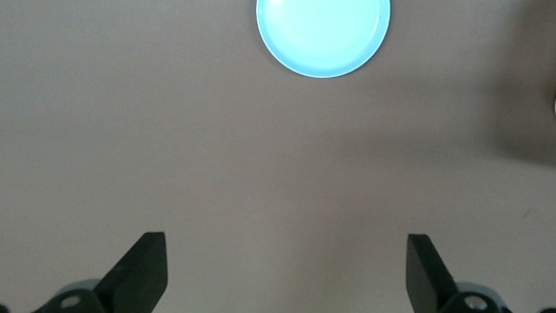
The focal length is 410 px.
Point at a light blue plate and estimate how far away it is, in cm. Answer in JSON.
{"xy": [323, 0], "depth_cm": 57.7}
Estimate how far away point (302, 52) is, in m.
0.591
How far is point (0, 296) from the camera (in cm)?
67.1
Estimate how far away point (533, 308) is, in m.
0.673
